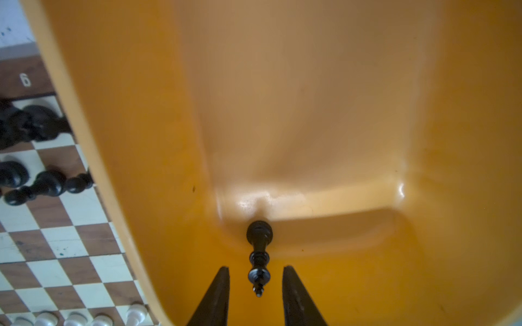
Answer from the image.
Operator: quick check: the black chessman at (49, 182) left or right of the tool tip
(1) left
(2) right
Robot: 1
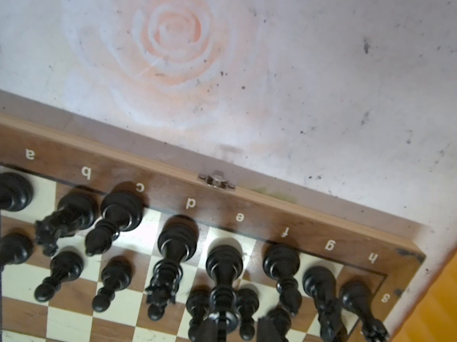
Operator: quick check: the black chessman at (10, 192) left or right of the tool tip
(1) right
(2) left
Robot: 2
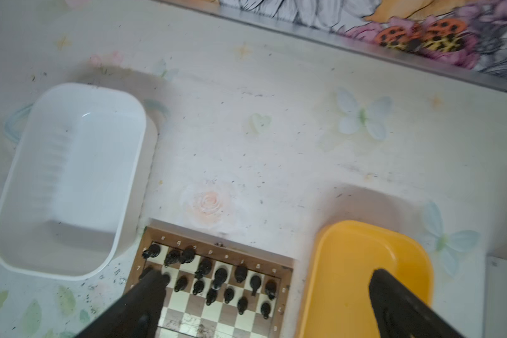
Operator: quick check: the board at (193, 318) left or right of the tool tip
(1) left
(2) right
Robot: 1
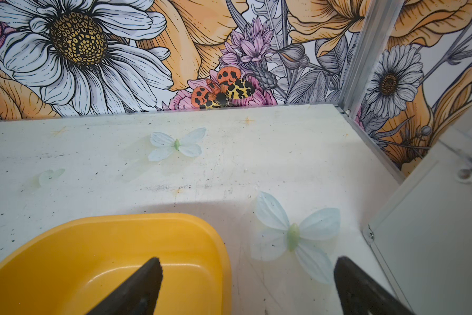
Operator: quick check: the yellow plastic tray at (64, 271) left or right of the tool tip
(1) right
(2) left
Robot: 2
